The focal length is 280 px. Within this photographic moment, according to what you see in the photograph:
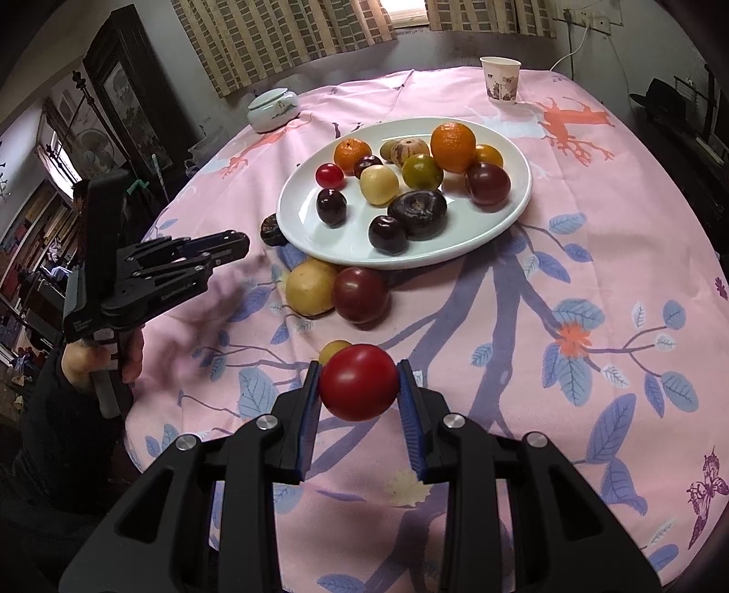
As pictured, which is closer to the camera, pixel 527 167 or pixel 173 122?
pixel 527 167

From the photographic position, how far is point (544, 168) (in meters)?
0.237

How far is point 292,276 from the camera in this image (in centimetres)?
21.1

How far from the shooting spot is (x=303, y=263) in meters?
0.218

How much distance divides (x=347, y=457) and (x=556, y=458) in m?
0.125

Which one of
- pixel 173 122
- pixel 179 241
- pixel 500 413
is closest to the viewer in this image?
pixel 500 413

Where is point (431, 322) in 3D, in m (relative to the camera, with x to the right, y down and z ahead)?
(0.049, 0.017, 0.188)

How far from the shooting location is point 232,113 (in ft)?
3.917

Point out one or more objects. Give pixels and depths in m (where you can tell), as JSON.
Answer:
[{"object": "red tomato", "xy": [359, 382], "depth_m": 0.101}, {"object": "plate", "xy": [520, 201], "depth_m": 0.185}, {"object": "dark red fruit", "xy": [361, 294], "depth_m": 0.180}, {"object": "big yellow fruit", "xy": [310, 288], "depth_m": 0.201}, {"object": "small yellow fruit", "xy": [333, 350]}]

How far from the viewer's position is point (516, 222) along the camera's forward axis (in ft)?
0.685

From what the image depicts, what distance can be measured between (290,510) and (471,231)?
234 millimetres

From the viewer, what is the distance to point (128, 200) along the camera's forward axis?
1.361 metres

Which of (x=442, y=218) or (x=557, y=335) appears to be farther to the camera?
(x=442, y=218)

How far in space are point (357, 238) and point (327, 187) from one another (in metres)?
0.091

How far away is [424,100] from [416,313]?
17.83 inches

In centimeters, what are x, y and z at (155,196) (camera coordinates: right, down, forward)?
(-140.3, -69.0, 143.6)

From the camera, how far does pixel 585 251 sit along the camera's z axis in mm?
173

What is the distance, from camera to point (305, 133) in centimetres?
46.5
